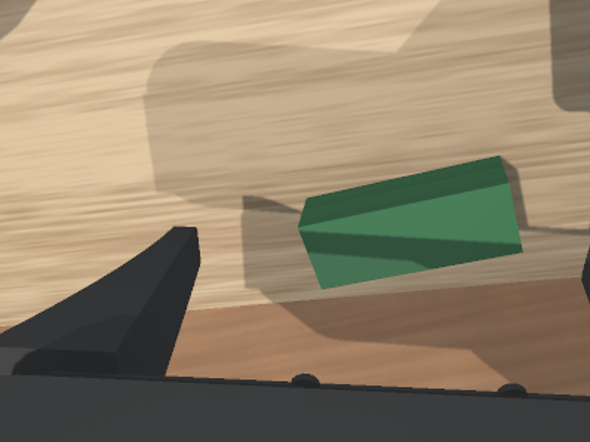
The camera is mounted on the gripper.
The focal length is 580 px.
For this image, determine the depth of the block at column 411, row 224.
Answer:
approximately 0.160m
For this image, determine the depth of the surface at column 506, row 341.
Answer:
approximately 0.200m
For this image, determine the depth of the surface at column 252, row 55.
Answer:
approximately 0.159m
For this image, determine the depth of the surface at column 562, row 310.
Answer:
approximately 0.189m
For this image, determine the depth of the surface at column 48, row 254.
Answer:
approximately 0.210m
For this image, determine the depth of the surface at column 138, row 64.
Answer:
approximately 0.166m
